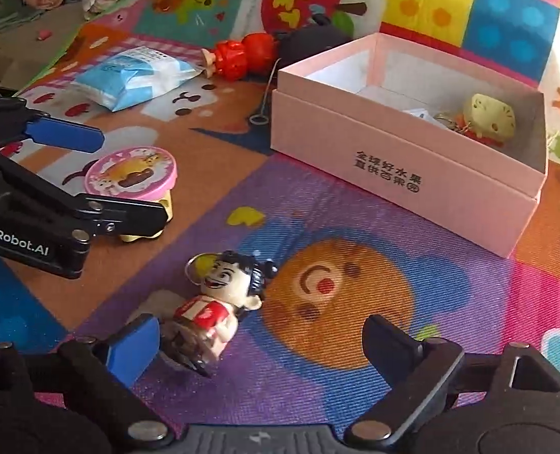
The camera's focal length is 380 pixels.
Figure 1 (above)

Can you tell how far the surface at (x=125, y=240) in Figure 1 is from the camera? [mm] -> 218
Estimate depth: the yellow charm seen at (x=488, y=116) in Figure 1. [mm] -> 315
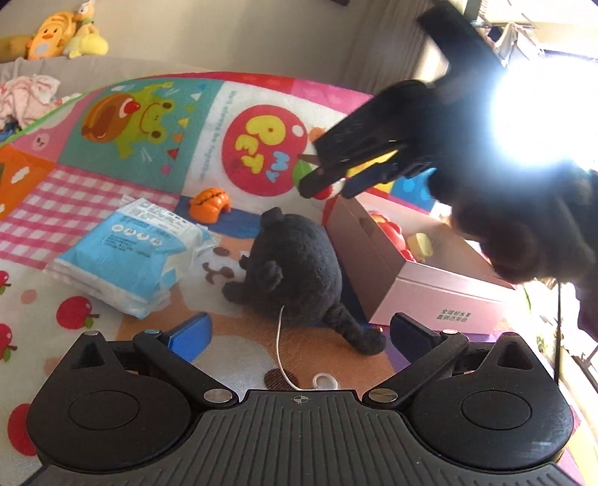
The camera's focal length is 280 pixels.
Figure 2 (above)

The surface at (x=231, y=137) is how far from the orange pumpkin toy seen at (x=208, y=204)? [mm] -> 112
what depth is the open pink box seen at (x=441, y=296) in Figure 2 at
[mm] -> 231
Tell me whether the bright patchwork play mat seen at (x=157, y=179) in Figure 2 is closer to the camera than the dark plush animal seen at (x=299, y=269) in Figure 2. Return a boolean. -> False
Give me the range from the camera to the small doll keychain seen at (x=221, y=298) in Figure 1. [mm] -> 167
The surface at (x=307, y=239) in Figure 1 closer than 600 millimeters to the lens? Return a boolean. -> True
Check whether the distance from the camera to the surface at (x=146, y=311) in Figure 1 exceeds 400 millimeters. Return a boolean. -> False
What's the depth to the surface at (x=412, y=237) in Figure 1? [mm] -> 235
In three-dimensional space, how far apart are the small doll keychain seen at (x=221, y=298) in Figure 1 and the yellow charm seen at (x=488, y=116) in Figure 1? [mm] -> 306
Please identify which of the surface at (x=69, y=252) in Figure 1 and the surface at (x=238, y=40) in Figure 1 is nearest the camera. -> surface at (x=69, y=252) in Figure 1
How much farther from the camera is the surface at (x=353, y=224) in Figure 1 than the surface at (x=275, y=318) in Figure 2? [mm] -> 51
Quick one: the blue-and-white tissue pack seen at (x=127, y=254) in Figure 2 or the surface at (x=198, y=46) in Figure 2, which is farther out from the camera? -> surface at (x=198, y=46) in Figure 2
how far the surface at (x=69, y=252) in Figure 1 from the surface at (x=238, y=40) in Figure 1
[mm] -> 441
